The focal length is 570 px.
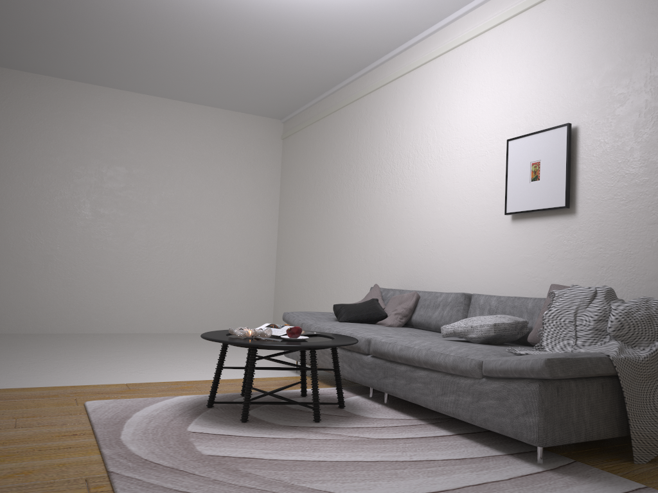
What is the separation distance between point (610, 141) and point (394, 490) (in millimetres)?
2605

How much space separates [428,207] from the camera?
524cm

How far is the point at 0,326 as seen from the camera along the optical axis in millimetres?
6816

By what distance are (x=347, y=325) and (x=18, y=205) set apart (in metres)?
4.89

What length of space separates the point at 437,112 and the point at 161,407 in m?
3.46

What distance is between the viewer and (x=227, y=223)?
8182 millimetres

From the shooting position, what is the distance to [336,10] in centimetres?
508

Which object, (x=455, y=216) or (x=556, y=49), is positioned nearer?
(x=556, y=49)

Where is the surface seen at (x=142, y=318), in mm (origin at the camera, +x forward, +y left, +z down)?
(7591, 2784, 947)

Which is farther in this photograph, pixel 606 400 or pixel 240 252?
pixel 240 252

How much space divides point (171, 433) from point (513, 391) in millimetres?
1647

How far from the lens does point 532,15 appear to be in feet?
14.0

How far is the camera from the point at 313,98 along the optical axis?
7.55 meters

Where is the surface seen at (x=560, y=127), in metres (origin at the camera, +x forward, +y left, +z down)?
(3.87, -1.42, -0.82)

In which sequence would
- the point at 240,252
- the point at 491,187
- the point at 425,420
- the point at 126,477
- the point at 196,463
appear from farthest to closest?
the point at 240,252, the point at 491,187, the point at 425,420, the point at 196,463, the point at 126,477

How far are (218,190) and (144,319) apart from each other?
6.70ft

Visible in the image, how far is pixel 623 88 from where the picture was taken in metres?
3.54

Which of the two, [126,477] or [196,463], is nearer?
[126,477]

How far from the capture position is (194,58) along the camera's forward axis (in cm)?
636

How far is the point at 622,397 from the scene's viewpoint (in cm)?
274

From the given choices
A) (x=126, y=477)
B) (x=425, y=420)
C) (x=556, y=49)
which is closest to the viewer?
(x=126, y=477)

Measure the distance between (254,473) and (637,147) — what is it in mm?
2835

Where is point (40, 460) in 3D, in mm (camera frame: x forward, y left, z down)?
(2328, 1271, 874)
